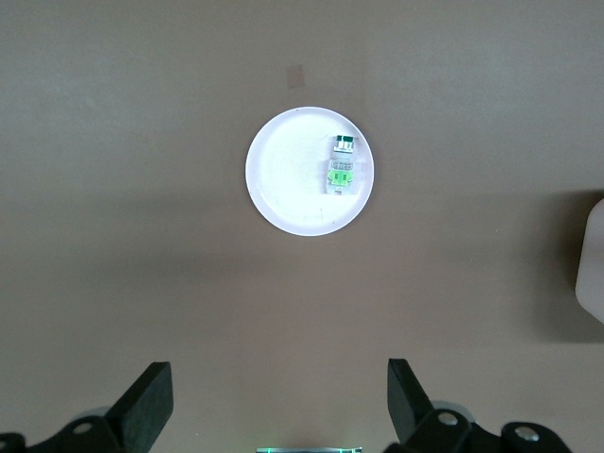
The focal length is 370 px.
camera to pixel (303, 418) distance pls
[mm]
650 millimeters

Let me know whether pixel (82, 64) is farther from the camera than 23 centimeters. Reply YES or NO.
YES

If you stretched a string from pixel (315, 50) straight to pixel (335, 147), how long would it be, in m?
0.136 meters

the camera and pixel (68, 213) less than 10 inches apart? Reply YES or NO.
NO

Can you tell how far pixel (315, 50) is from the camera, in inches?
19.7 inches

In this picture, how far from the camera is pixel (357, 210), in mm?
542 millimeters

